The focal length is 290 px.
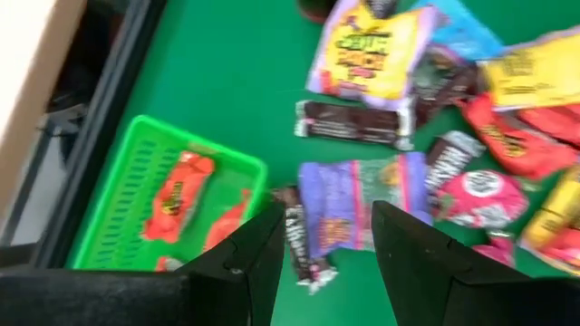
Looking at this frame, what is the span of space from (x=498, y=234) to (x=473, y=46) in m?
0.135

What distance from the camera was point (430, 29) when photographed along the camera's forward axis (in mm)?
192

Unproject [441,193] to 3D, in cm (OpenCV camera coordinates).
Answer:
(10.2, 1.8, 19.9)

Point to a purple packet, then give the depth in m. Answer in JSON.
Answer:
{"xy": [349, 204], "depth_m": 0.217}

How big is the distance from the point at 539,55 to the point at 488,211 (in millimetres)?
104

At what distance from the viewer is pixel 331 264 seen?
222mm

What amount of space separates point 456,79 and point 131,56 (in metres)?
0.282

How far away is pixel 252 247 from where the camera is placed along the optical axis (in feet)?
0.227

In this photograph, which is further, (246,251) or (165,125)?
(165,125)

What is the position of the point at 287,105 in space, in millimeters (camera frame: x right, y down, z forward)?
(-4, -52, 250)

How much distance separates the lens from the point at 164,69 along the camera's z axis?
28.3 cm

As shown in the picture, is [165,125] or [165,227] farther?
[165,227]

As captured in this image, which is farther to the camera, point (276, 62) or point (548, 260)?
point (276, 62)

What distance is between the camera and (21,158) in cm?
31.0

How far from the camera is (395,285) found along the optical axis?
8.5 centimetres

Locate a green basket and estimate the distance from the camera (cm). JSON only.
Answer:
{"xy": [168, 204], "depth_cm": 23.5}

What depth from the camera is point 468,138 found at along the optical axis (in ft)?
0.679

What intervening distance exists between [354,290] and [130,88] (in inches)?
10.85

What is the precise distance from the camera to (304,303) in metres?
0.228
